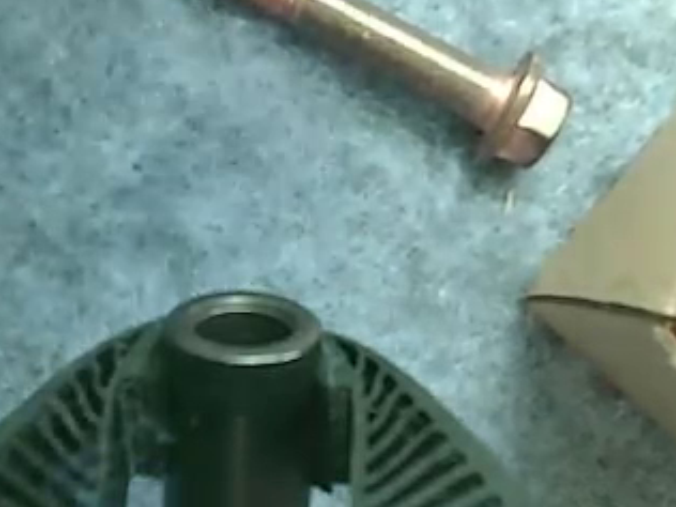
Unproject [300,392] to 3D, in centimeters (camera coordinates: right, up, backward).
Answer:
(-0.4, -1.6, -11.2)

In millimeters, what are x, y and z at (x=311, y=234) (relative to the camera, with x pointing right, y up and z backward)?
(-4, 3, -161)

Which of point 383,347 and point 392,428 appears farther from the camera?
point 383,347

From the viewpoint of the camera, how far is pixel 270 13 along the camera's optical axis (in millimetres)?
159

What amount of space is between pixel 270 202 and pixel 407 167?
0.079ft

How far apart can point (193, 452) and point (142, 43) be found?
0.074 meters

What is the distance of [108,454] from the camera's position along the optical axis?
102 mm

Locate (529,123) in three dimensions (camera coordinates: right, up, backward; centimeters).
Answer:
(3.0, 2.1, -15.3)

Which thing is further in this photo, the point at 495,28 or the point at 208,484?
the point at 495,28

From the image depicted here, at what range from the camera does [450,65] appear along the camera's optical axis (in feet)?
0.511

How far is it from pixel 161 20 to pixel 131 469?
79 millimetres

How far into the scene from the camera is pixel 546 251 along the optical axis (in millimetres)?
167

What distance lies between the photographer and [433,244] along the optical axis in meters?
0.164

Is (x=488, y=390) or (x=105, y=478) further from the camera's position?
(x=488, y=390)

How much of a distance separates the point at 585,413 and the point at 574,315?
0.092ft

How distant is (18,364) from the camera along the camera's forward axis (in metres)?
0.153

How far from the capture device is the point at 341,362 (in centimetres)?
12.0

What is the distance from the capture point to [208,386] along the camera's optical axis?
0.108 metres

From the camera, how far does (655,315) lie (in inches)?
4.71

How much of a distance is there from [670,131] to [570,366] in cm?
4.3

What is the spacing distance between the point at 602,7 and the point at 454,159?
0.038 metres
